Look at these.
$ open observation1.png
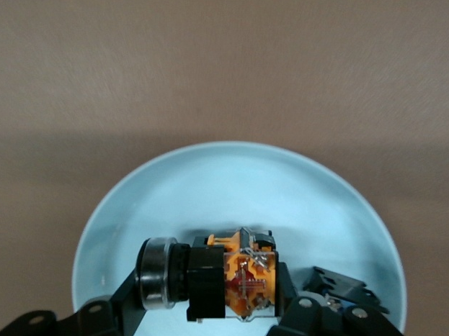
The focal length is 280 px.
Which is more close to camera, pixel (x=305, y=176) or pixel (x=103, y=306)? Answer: Pixel (x=103, y=306)
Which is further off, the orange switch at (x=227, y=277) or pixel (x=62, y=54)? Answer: Pixel (x=62, y=54)
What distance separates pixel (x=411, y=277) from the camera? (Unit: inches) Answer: 6.3 inches
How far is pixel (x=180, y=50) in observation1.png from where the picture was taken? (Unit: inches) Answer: 6.1 inches
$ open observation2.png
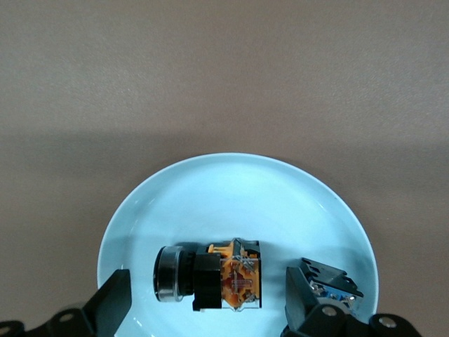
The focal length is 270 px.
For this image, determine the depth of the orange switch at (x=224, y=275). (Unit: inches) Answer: 6.5 inches
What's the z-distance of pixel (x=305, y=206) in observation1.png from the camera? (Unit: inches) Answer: 6.2 inches
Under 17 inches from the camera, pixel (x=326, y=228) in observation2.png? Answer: Yes
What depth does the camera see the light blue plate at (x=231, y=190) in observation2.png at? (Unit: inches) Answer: 7.2 inches
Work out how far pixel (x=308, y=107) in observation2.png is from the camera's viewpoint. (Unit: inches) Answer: 6.7 inches
